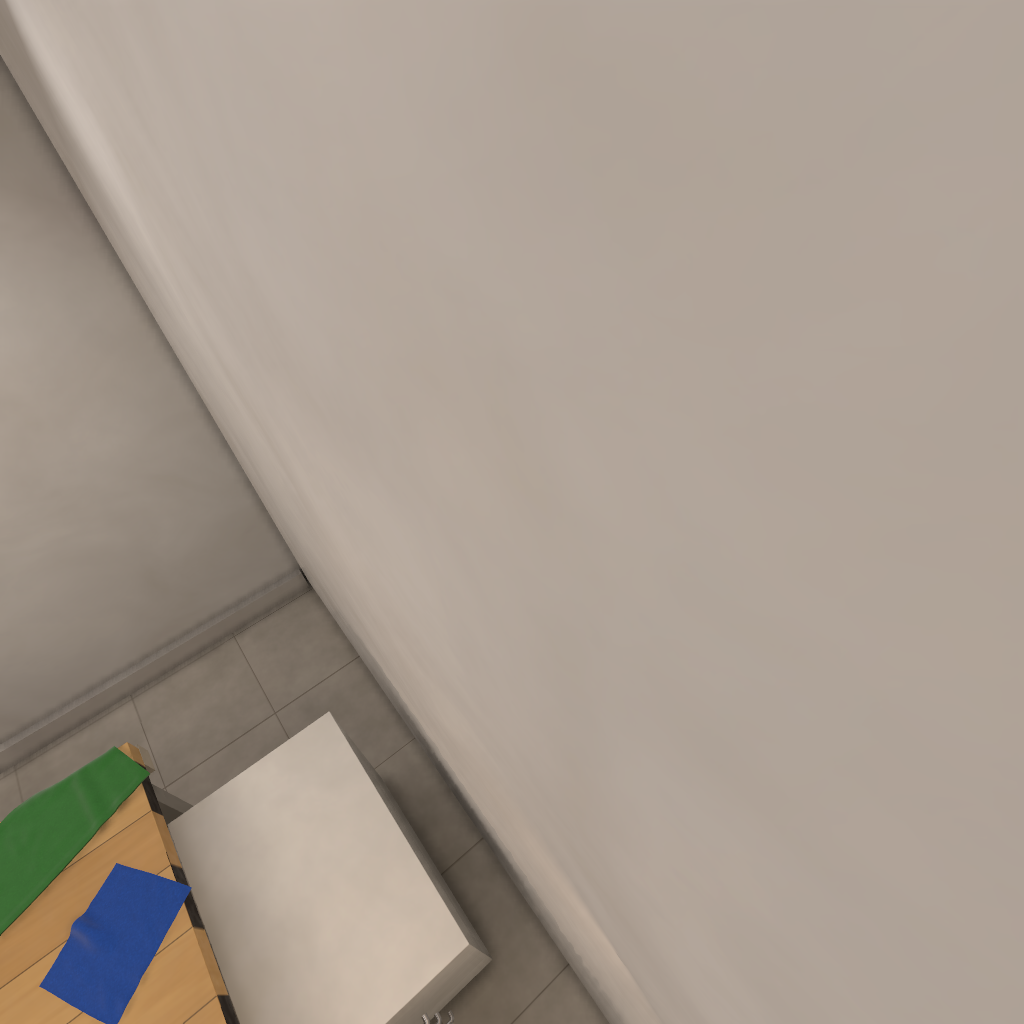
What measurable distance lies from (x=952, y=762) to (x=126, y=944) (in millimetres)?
1492

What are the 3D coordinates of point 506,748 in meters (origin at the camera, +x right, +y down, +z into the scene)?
(-0.005, 0.219, 0.548)

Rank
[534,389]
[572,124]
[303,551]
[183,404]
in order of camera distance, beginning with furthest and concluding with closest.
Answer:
[183,404], [303,551], [534,389], [572,124]

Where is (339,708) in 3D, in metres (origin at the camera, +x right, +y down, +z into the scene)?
(-0.625, 0.712, 2.144)

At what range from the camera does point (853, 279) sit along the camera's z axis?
0.08 m

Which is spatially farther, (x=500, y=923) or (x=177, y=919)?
(x=500, y=923)

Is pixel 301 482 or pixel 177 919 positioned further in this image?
pixel 177 919

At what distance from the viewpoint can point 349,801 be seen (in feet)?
4.53

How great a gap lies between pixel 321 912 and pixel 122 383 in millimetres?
1392

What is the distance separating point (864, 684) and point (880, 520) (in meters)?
0.04

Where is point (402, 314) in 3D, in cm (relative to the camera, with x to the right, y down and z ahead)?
(-4.0, -7.2, 21.6)

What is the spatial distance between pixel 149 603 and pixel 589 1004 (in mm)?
1845

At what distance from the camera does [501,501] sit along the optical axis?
23.4cm

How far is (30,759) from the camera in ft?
6.84

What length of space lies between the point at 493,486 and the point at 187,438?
185.3 cm

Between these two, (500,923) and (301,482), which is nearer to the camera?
(301,482)

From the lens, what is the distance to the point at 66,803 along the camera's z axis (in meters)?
1.27

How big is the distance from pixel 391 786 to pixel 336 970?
78.6 cm

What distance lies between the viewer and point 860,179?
75mm

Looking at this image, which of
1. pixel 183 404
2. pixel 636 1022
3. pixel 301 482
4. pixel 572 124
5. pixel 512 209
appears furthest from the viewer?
pixel 183 404

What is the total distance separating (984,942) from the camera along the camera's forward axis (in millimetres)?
135

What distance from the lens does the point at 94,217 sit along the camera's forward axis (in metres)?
1.34

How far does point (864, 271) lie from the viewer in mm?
81
